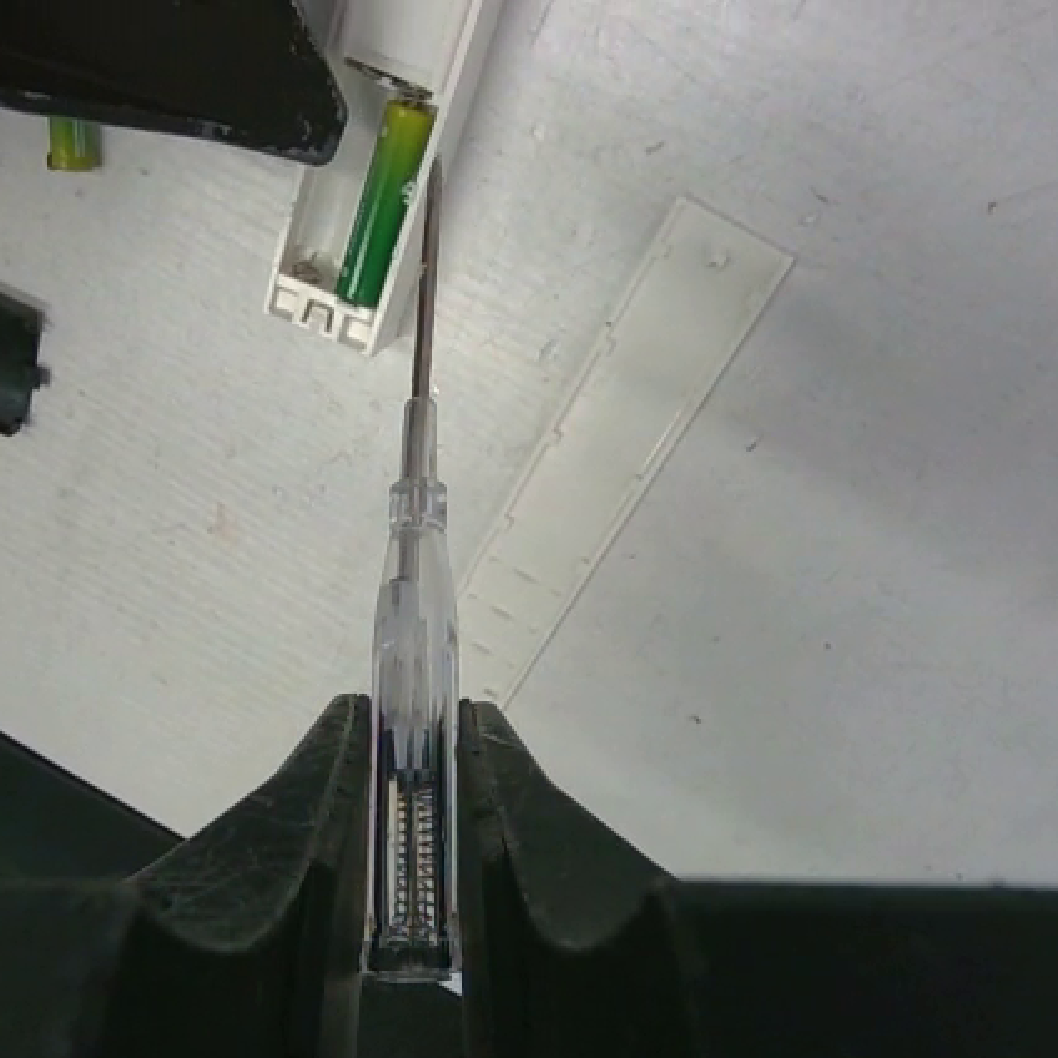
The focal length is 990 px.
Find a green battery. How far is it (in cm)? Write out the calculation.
Location: (405, 128)
Edges: (356, 302), (414, 101)
Apparent span = sqrt((414 - 356)^2 + (302 - 101)^2) = 209 px
Actual span ≈ 4.4 cm
Depth = focal length * actual span / apparent span = 990 * 4.4 / 209 = 20.8 cm
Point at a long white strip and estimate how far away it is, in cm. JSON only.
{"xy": [704, 283], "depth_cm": 22.3}
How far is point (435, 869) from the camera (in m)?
0.123
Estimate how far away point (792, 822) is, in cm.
28.3
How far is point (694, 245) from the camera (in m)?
0.219
